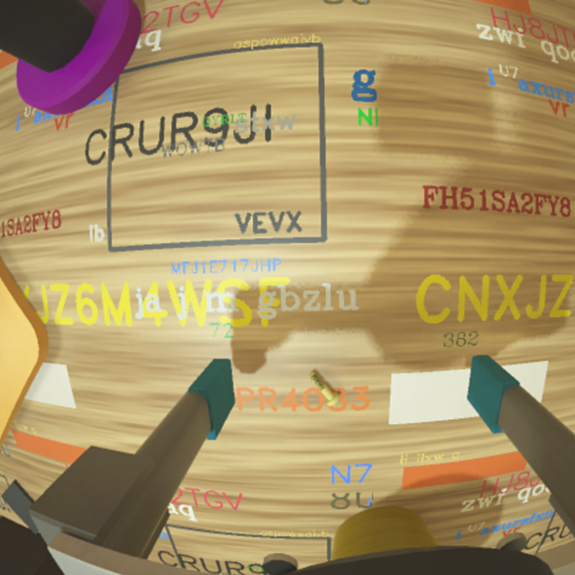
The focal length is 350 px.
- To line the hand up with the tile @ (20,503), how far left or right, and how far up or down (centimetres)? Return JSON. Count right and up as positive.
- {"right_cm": -29.3, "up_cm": -16.2}
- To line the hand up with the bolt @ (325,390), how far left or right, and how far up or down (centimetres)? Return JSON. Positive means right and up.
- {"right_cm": -1.3, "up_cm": -1.4}
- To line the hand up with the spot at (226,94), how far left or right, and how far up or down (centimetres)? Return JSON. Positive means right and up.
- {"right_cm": -6.3, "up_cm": 13.7}
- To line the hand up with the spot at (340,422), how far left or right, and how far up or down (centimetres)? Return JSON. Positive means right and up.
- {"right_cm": -0.4, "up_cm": -3.6}
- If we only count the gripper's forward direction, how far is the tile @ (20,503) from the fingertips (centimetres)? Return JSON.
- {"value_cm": 1.4}
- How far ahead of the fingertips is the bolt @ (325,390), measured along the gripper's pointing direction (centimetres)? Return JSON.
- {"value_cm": 2.1}
